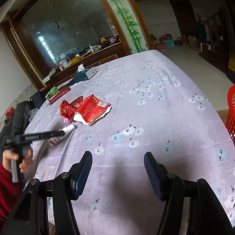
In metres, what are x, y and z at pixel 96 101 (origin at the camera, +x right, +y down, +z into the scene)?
(-0.064, -0.049, 0.329)

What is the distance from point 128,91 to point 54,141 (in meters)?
0.275

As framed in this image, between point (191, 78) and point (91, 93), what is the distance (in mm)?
1805

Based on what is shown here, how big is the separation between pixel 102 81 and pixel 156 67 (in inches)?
9.92

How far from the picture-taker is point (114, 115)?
0.282 metres

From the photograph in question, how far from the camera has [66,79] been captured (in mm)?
1269

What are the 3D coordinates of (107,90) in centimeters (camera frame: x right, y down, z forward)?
(-3.6, -10.2, 40.6)

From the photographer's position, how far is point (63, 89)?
658mm

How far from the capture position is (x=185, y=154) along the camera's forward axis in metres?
0.141

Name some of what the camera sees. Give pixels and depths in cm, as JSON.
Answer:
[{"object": "lilac flowered tablecloth", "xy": [156, 112], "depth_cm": 23.2}]

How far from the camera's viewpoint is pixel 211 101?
1.044 metres

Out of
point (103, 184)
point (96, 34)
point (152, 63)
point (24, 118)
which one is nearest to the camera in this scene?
point (103, 184)

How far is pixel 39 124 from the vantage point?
489mm

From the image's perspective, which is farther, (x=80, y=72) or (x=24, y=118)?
(x=80, y=72)

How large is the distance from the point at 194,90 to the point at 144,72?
0.734 feet

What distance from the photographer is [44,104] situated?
2.326 feet

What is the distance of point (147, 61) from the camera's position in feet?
1.629
